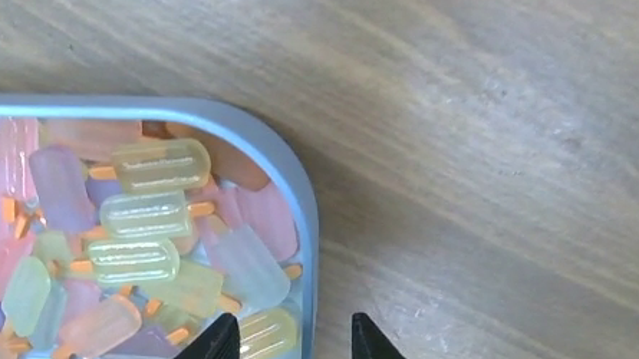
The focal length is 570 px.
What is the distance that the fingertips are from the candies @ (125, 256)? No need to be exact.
62 mm
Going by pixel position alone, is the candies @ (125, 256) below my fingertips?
No
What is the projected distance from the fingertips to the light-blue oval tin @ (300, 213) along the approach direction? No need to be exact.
24 mm
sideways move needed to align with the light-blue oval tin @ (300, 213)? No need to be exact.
Right by 2 mm
